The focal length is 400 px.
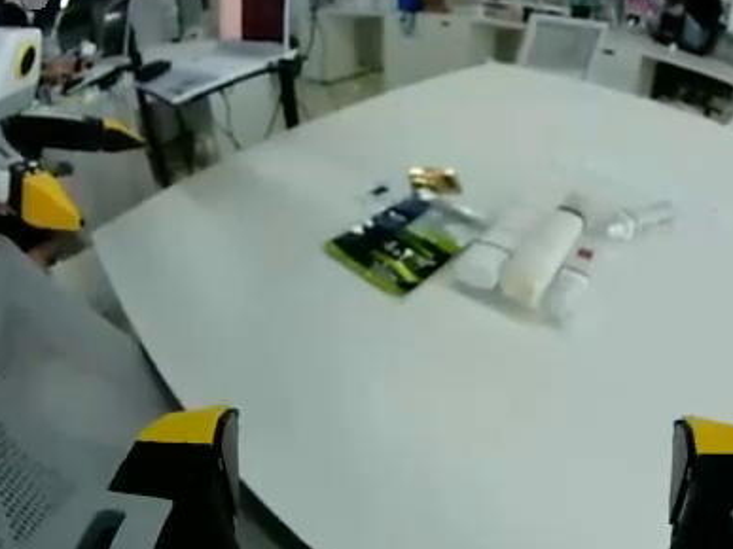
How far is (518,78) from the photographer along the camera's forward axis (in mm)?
946

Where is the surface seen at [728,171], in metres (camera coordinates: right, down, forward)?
(0.665, -0.179, 0.499)

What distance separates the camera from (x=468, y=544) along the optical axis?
0.641ft

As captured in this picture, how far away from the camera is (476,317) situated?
33.3 cm

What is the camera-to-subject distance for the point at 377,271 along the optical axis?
1.267 ft

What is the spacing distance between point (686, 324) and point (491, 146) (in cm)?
41.6

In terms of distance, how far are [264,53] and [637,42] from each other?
2580mm

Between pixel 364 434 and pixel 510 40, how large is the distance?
287.7cm

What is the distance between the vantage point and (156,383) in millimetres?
326

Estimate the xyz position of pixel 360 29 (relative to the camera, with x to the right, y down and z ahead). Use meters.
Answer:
(-0.137, -2.287, 3.269)

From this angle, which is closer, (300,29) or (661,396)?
(661,396)

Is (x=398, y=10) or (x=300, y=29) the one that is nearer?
(x=398, y=10)

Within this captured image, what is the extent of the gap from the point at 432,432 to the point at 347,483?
69 mm

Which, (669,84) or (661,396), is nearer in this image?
(661,396)

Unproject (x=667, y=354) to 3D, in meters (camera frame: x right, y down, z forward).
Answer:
(0.250, 0.077, 0.265)

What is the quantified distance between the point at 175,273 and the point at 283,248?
13.0 cm

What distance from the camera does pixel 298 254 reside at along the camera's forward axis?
42.3 cm

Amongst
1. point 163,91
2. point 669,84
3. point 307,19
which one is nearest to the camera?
point 163,91

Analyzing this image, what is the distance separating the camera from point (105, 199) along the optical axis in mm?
1475

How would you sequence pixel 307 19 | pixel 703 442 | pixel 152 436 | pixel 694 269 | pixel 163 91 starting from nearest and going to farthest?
1. pixel 703 442
2. pixel 152 436
3. pixel 694 269
4. pixel 163 91
5. pixel 307 19

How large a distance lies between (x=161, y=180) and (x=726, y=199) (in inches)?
77.26

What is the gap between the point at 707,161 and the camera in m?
0.527

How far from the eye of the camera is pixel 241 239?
0.454 meters
